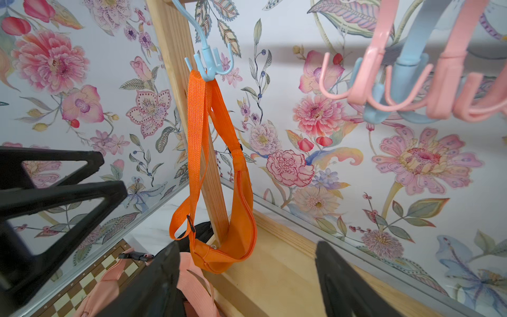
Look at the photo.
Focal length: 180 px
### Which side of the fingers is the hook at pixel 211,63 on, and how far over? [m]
Left by 0.050 metres.

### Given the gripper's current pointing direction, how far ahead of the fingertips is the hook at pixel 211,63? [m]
0.195 metres.

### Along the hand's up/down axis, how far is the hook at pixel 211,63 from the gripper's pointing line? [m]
Up by 0.081 metres.

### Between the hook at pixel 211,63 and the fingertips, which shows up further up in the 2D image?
The hook at pixel 211,63.

